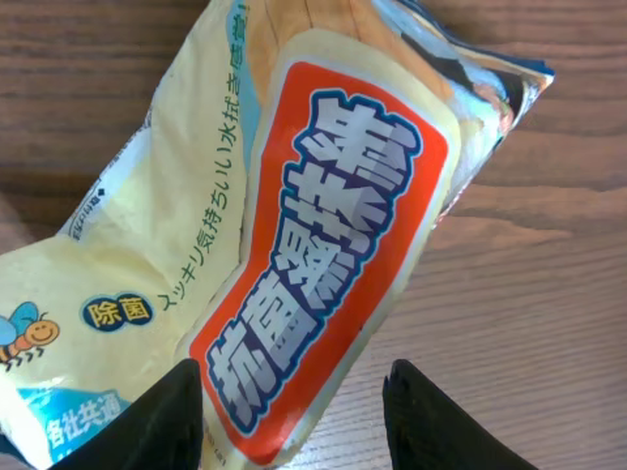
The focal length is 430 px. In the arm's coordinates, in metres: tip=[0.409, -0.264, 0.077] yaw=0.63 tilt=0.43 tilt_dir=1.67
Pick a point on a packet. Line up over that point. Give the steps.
Packet: at (332, 118)
Where the gripper would land: (286, 385)
Error right in the picture ≈ 0.009 m
Error up in the picture ≈ 0.059 m
Picture right, in the arm's axes = (cos(yaw), sin(yaw)) = (cos(0.63), sin(0.63)) = (0.808, 0.589)
Picture up, in the arm's axes = (-sin(yaw), cos(yaw)) = (-0.589, 0.808)
Move = error right × picture right + error up × picture up = 0.009 × (0.808, 0.589) + 0.059 × (-0.589, 0.808) = (-0.027, 0.053) m
Target = tip + move = (0.409, -0.264) + (-0.027, 0.053) = (0.382, -0.211) m
Length of the move = √((-0.027)² + 0.053²) = 0.059 m
Lined up before the move (within 0.02 m)? 0.059 ≥ 0.02, so no
